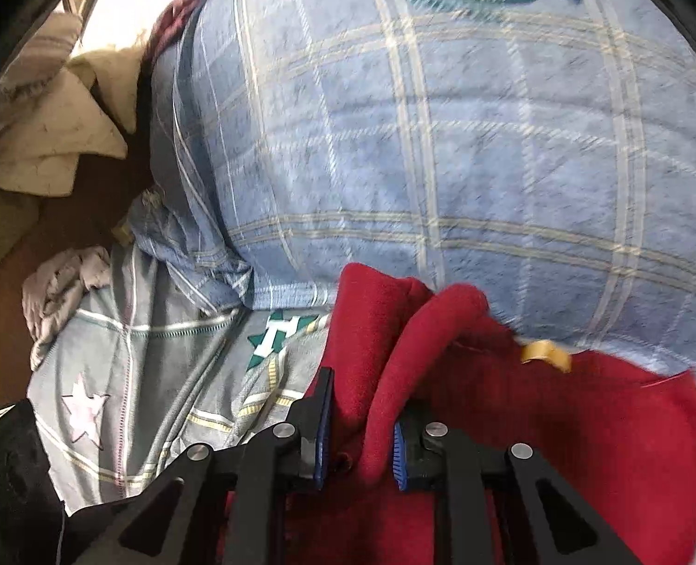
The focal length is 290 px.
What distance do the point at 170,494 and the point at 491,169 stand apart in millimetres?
225

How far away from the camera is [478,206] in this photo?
0.589ft

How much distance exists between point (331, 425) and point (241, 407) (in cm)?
18.7

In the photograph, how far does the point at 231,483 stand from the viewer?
0.191 ft

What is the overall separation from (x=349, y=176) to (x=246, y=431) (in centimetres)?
24.1

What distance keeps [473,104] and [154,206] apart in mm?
455

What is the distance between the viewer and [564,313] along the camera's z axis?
183mm

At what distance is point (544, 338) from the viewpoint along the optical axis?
8.14 inches

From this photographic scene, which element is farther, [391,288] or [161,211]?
[161,211]

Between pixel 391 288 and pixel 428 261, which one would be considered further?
pixel 428 261

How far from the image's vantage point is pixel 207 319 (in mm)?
352

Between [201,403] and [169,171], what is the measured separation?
32.0 centimetres

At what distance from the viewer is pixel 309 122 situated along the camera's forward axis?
0.722 feet

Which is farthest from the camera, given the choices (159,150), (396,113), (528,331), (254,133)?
(159,150)

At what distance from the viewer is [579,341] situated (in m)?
0.188

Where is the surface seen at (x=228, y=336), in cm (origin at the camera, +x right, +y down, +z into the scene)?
(-16.1, 7.0, 35.4)

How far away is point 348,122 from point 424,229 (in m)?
0.106

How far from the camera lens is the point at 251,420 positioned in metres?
0.227

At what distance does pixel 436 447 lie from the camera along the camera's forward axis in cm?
6.5

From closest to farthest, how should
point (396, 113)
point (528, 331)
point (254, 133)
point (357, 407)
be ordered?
point (357, 407) → point (396, 113) → point (528, 331) → point (254, 133)

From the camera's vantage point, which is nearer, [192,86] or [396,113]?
[396,113]

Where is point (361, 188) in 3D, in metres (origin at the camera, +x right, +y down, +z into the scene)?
(0.010, -0.077, 0.223)

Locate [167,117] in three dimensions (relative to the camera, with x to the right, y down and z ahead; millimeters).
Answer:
(-254, -236, 292)
